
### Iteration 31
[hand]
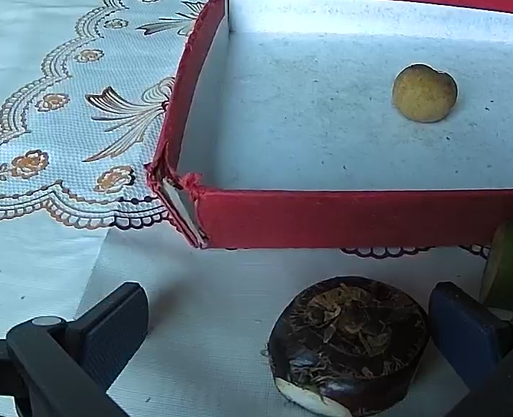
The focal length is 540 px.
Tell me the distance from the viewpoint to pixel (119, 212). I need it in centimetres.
approx. 20.2cm

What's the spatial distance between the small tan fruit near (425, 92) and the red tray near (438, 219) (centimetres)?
approx. 8.5cm

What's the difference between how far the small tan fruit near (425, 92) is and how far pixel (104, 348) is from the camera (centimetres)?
approx. 12.0cm

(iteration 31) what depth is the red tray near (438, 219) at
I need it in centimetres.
approx. 17.1cm


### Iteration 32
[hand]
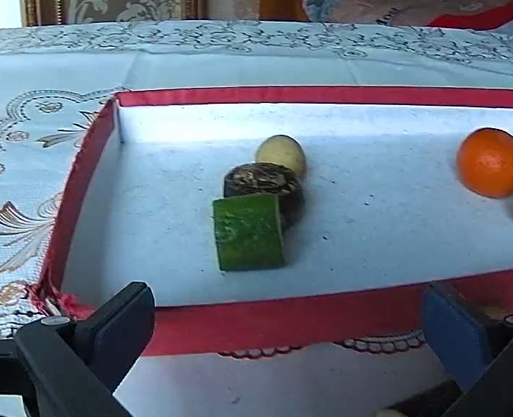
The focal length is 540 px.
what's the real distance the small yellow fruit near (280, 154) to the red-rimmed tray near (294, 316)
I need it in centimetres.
approx. 12.4cm

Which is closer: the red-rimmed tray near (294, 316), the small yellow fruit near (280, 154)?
the red-rimmed tray

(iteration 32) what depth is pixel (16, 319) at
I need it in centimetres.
approx. 20.5cm

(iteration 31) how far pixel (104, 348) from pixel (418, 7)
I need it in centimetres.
approx. 28.3cm


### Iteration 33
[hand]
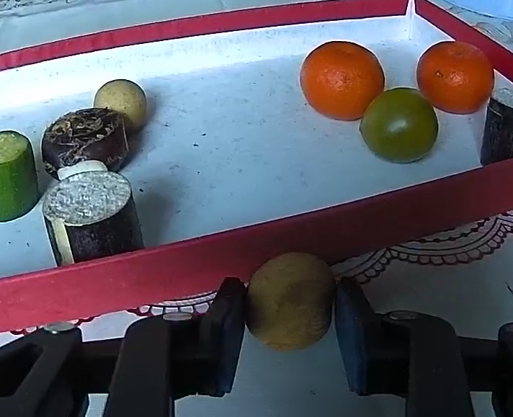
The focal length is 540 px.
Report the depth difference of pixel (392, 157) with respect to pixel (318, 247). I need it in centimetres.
approx. 4.6cm

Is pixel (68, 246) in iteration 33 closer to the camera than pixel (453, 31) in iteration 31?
yes

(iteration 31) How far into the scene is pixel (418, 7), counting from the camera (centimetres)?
approx. 30.8cm


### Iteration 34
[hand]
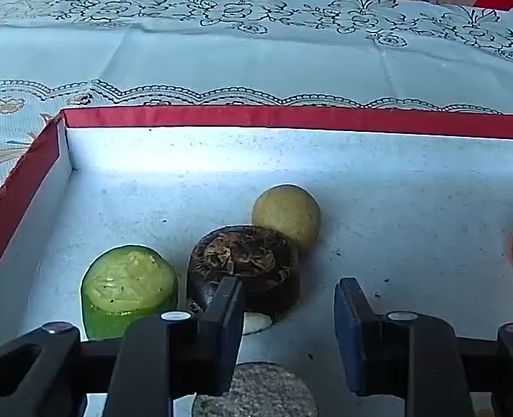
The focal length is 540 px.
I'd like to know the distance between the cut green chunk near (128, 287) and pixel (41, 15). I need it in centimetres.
approx. 39.4cm

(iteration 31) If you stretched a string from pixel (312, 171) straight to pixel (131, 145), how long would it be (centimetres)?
approx. 8.1cm

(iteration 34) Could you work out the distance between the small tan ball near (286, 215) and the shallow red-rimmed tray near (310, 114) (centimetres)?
approx. 7.0cm

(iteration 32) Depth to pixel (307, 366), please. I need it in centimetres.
approx. 19.5cm

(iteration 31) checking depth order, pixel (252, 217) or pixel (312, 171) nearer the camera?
pixel (252, 217)

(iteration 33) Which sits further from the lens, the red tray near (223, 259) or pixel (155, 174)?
pixel (155, 174)

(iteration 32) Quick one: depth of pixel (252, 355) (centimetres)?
approx. 19.9cm

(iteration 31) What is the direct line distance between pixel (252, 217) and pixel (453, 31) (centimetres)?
approx. 22.4cm

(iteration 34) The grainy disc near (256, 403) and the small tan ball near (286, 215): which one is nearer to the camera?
the grainy disc

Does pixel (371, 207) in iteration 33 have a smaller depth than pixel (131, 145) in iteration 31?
yes

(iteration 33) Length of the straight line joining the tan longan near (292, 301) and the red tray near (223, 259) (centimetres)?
approx. 3.9cm

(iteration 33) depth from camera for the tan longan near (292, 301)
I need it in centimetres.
approx. 14.4cm

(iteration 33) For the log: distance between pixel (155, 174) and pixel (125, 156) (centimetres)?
approx. 1.7cm

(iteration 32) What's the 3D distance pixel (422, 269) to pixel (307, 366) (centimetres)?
approx. 8.1cm

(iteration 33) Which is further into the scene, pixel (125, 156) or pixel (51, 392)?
pixel (125, 156)

